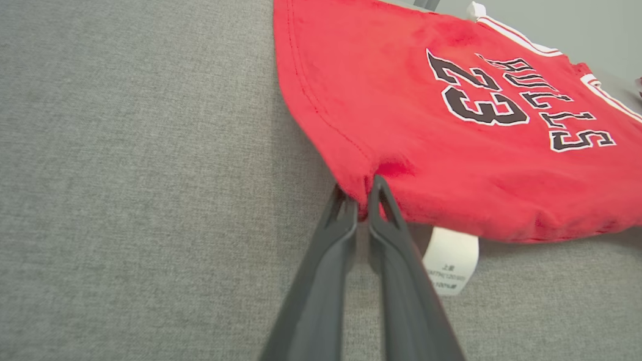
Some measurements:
[INFO] the surface at (77, 158) distance from lens: 145 millimetres.
[INFO] the surface at (114, 47) distance from viewpoint: 188 millimetres.
[INFO] farther from viewpoint the surface at (264, 46) vs the surface at (256, 321): The surface at (264, 46).
